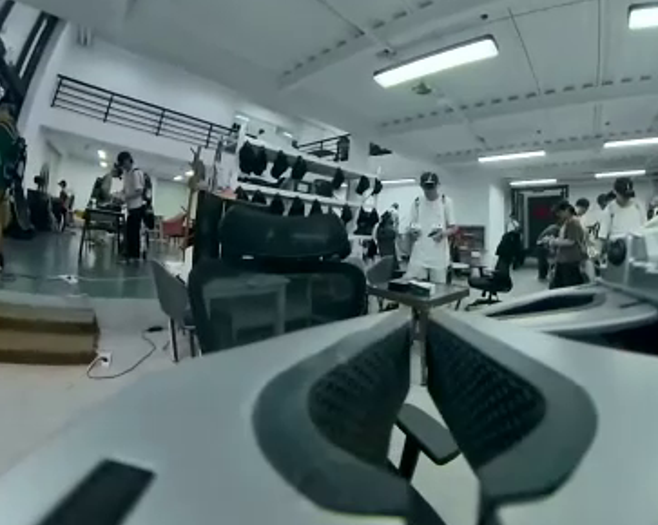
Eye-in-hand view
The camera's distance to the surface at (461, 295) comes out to 1.9 metres.
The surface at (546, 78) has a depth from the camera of 1.8 metres.
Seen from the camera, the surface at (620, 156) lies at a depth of 2.5 metres.
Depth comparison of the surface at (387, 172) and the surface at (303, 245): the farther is the surface at (387, 172).
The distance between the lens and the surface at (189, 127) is 6.2 metres.
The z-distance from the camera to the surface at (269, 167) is 2.6 metres.
